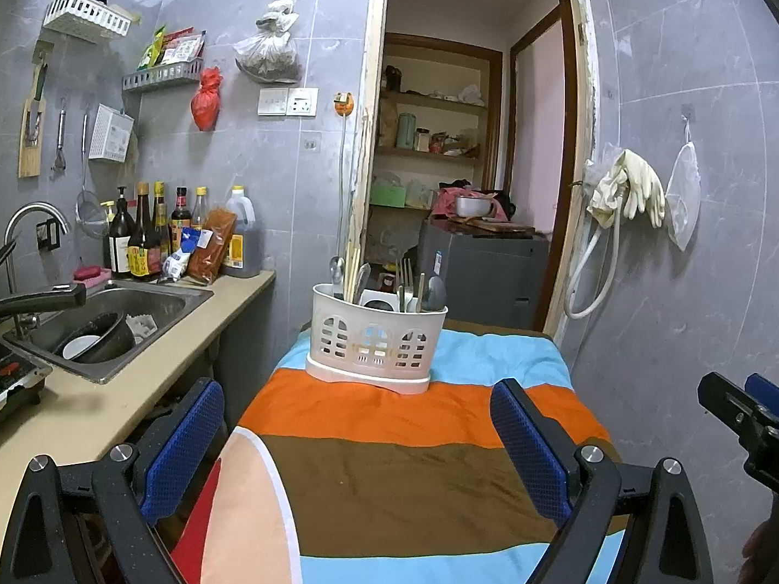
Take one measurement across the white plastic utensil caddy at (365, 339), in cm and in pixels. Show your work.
Physical size: about 17.4 cm
Opposite edges: (312, 329), (433, 354)
Size in the image = sqrt((433 - 312)^2 + (354 - 329)^2) = 124 px
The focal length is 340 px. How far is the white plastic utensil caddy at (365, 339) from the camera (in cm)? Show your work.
Depth = focal length * physical size / size in the image = 340 * 17.4 / 124 = 47.7 cm
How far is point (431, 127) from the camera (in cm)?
204.5
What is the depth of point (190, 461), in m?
0.081
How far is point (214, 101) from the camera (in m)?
0.783
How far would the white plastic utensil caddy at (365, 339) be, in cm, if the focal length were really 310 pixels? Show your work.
Depth = focal length * physical size / size in the image = 310 * 17.4 / 124 = 43.5 cm
